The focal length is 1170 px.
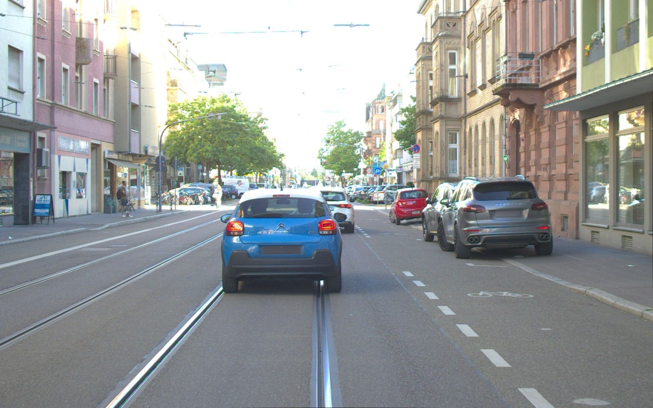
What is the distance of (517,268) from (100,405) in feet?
46.9

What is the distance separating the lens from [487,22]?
49409mm

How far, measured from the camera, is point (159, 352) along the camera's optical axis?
35.3ft

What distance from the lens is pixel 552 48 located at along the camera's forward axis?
3496 cm

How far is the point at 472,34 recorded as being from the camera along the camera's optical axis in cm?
5362

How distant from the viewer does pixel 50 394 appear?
851 centimetres

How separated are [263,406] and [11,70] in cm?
3520

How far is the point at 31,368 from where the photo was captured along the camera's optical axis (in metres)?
9.69

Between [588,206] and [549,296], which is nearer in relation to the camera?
[549,296]

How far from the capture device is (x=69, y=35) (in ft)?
165

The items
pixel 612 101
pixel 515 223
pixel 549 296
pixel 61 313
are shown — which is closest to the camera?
pixel 61 313

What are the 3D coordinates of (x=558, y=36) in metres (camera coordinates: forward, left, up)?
(33.90, -6.81, 4.73)

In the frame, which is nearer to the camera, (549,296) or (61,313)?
(61,313)

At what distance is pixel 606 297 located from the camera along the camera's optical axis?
52.1 feet

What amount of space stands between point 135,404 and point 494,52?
40.9 meters

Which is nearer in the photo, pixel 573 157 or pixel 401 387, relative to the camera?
pixel 401 387

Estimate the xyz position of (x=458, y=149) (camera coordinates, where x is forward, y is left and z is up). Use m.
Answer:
(54.01, -6.22, 2.33)

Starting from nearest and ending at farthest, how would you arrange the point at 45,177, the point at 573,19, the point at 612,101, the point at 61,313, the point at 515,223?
1. the point at 61,313
2. the point at 515,223
3. the point at 612,101
4. the point at 573,19
5. the point at 45,177

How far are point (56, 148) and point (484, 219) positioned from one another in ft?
86.9

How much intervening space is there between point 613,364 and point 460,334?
217 centimetres

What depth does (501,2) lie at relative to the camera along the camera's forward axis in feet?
149

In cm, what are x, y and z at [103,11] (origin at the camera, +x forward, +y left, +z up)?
(5786, 1096, 928)

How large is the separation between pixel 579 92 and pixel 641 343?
66.9ft
